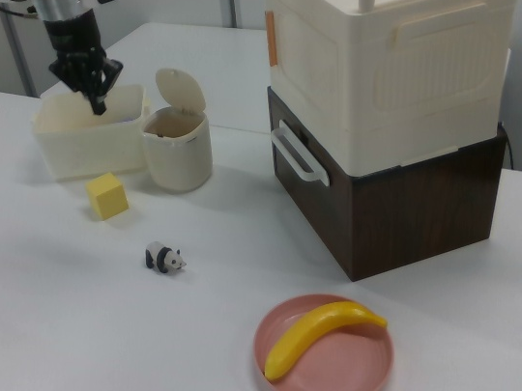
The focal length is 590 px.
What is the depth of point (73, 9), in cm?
82.8
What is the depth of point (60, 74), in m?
0.94
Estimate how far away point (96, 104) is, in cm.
95.0
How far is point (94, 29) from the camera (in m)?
0.87
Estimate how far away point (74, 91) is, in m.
0.95
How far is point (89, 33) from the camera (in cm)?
86.5
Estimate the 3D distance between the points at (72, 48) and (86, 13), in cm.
5.7
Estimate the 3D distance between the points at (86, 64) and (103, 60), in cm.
2.7
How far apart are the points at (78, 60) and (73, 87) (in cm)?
5.6
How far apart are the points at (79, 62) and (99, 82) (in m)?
0.05
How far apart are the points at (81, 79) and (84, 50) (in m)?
0.07
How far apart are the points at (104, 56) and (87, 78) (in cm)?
4.6
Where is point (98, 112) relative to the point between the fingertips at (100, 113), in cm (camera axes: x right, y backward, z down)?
0.0, 1.5, 0.0
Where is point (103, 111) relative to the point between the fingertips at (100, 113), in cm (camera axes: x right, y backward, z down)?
0.9, 1.4, -0.2
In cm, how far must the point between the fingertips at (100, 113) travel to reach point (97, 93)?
4.8
